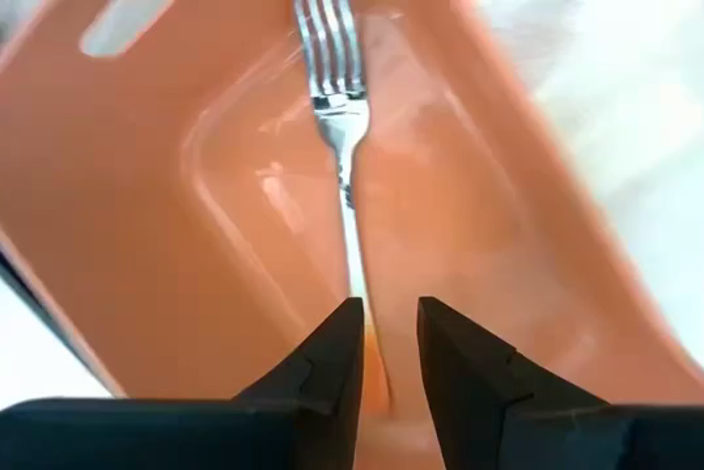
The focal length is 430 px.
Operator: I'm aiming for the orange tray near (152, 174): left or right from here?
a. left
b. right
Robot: a. left
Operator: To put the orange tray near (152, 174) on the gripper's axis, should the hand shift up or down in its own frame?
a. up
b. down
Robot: a. up
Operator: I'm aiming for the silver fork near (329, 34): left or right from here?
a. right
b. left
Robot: b. left
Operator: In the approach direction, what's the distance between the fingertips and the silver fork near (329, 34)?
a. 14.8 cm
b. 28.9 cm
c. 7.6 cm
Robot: c. 7.6 cm
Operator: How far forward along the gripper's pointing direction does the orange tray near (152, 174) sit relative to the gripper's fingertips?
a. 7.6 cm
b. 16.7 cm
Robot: a. 7.6 cm
